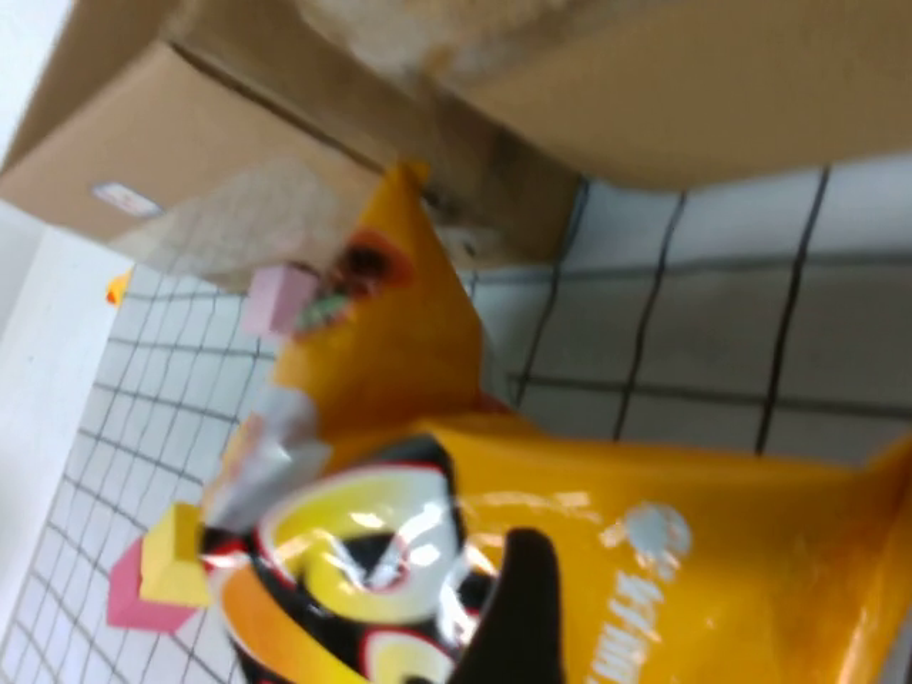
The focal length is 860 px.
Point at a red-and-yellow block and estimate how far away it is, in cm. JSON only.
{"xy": [173, 569], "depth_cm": 39.5}
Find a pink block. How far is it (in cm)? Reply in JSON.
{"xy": [128, 612], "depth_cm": 41.8}
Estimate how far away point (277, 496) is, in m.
0.182
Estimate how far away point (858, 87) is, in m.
0.193
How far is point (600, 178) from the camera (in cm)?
28.2
